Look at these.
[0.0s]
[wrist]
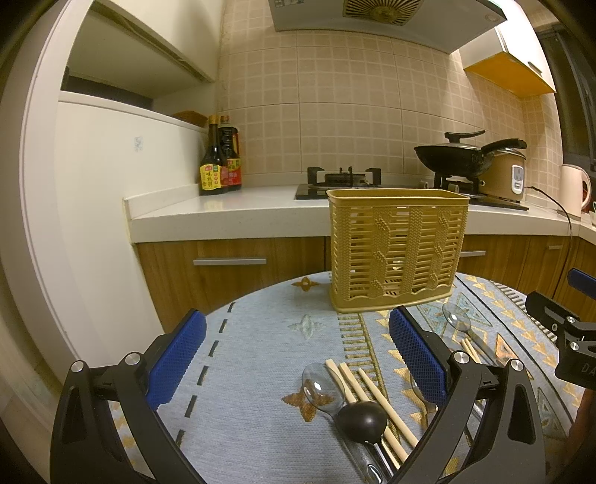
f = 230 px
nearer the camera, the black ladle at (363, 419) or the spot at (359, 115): The black ladle at (363, 419).
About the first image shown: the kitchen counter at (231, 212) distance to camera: 366 millimeters.
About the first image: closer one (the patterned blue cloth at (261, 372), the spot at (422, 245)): The patterned blue cloth at (261, 372).
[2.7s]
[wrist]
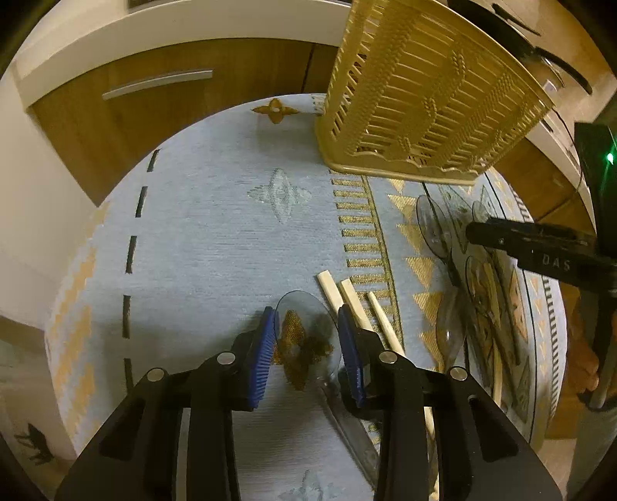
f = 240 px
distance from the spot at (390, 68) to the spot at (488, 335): 206 millimeters.
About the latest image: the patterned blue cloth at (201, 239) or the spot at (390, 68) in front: The spot at (390, 68).
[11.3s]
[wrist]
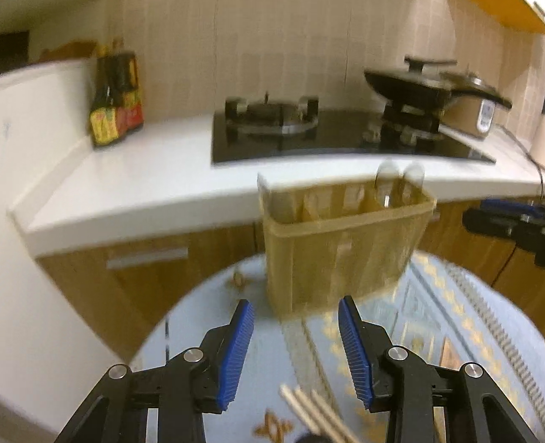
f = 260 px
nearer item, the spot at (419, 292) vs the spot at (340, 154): The spot at (419, 292).
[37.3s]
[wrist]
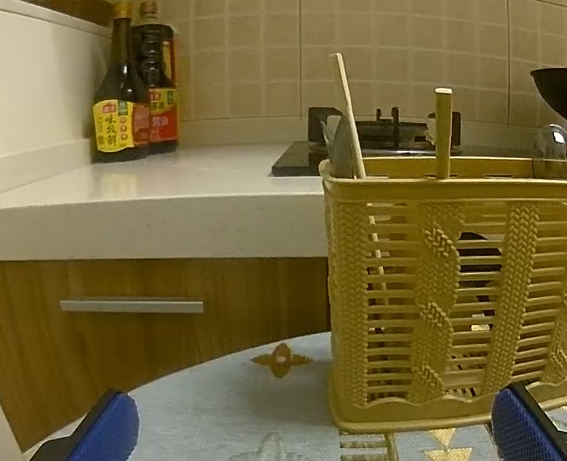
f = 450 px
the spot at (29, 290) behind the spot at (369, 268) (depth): 173 millimeters.
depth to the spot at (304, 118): 881 millimeters.
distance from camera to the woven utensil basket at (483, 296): 203 millimeters.
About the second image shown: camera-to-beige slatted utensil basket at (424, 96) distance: 107 millimeters.
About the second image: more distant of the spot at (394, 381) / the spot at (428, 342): The spot at (428, 342).
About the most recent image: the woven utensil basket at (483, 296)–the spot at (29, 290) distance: 389 millimeters.
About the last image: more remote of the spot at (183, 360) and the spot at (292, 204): The spot at (183, 360).
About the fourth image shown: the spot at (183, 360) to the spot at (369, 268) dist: 245 millimeters.
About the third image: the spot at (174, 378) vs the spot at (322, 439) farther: The spot at (322, 439).
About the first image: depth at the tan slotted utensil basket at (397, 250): 245 millimeters.
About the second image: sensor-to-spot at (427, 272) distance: 157 millimeters.
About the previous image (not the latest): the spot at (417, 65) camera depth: 564 millimeters.
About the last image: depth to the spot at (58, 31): 571 millimeters.
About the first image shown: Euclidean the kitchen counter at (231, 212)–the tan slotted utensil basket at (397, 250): 261 millimeters.
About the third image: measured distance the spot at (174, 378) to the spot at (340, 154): 427 millimeters.
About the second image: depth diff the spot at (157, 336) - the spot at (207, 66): -59 millimeters.
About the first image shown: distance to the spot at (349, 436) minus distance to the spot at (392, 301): -151 millimeters.
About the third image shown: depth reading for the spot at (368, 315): 295 millimeters.
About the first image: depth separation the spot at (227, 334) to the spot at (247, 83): 524 millimeters.
